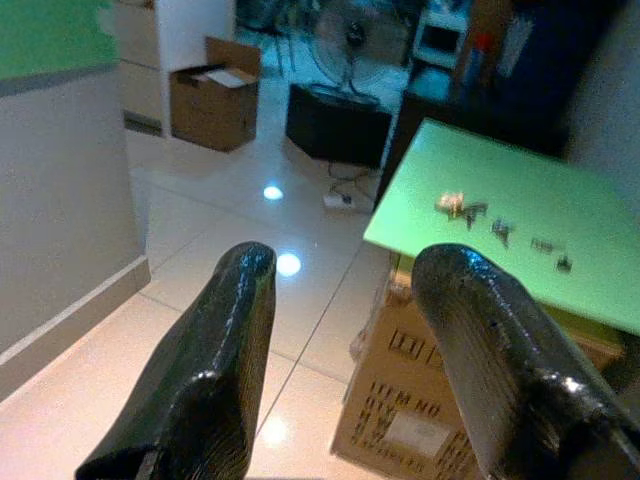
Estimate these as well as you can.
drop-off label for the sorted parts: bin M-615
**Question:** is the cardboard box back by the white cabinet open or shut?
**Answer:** open, flap up

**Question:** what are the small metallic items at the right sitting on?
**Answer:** They're on a flat green board.

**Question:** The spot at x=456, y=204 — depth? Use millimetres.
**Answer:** 639

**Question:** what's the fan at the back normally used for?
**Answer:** moving air to cool people or a room

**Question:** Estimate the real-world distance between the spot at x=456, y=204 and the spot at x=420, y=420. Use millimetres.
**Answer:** 362

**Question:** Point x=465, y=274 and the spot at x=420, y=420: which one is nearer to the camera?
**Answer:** point x=465, y=274

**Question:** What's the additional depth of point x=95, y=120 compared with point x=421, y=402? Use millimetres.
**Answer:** 205

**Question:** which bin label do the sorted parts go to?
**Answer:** The sorted parts go to bin M-615.

